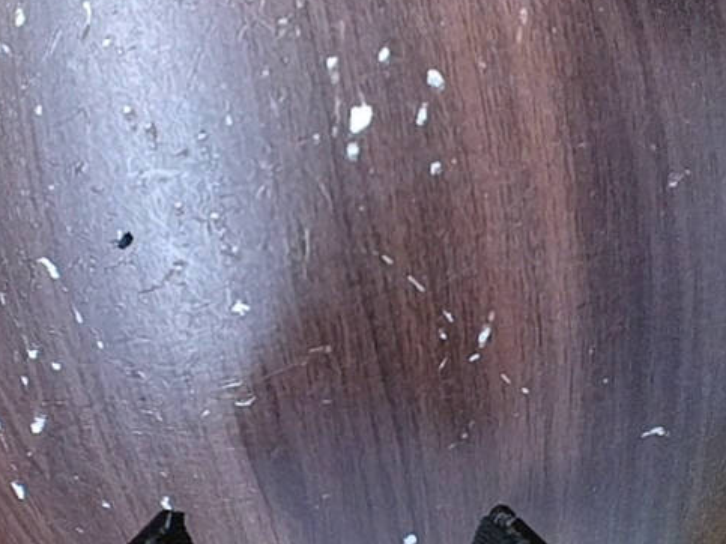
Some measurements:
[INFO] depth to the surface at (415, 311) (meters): 0.101
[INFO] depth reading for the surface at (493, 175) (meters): 0.093
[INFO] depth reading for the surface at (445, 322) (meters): 0.101
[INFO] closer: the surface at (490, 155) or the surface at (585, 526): surface at (490, 155)
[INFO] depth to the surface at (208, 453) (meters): 0.112
